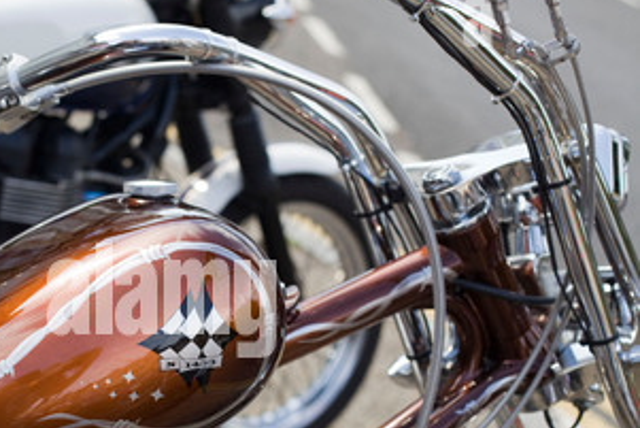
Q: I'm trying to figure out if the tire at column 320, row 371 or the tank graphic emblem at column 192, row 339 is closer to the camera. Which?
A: The tank graphic emblem
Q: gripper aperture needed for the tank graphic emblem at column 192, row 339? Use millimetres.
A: Around 79 mm
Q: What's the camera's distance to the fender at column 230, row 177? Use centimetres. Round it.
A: Around 292 cm
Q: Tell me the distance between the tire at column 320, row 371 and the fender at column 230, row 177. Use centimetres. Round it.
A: Around 54 cm
